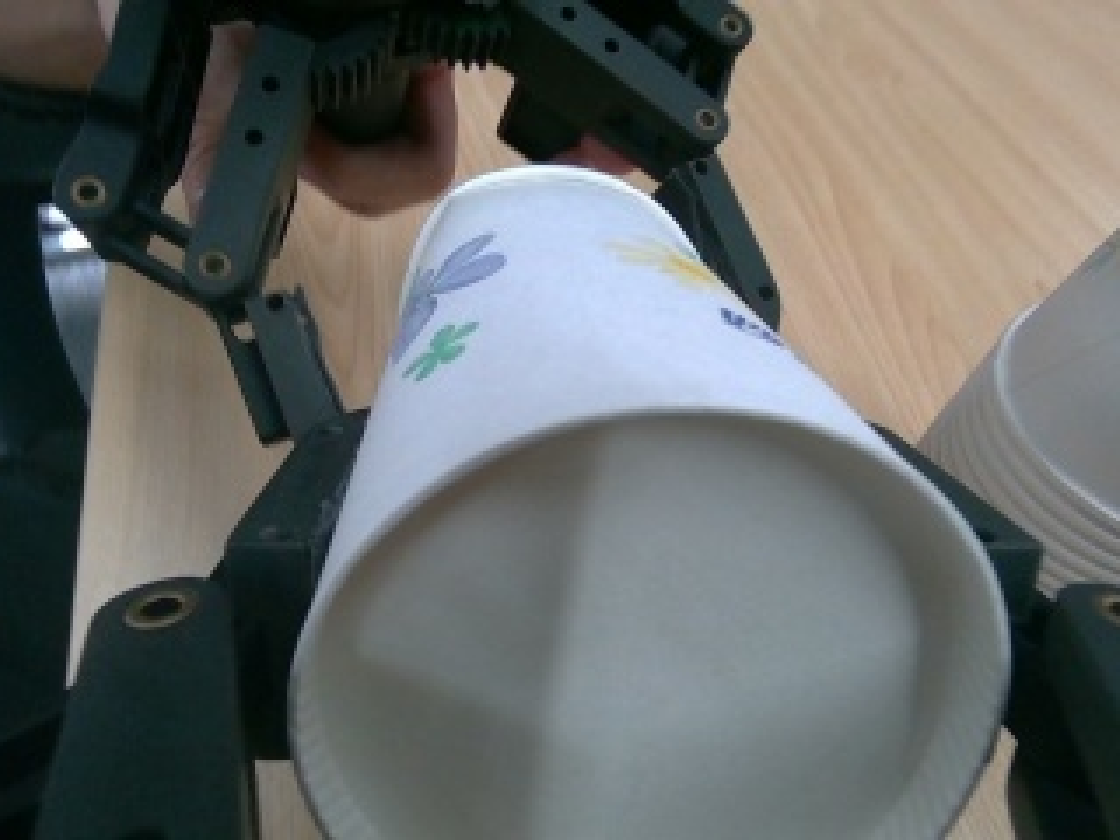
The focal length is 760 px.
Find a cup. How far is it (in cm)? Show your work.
Location: (656, 624)
Edges: (344, 504), (950, 504)
Size in pixels = 950 - 344 = 606 px
True size: about 5.3 cm
Depth = focal length * true size / size in pixels = 760 * 5.3 / 606 = 6.6 cm
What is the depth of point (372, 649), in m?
0.069
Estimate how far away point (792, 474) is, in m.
0.066
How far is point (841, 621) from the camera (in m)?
0.071
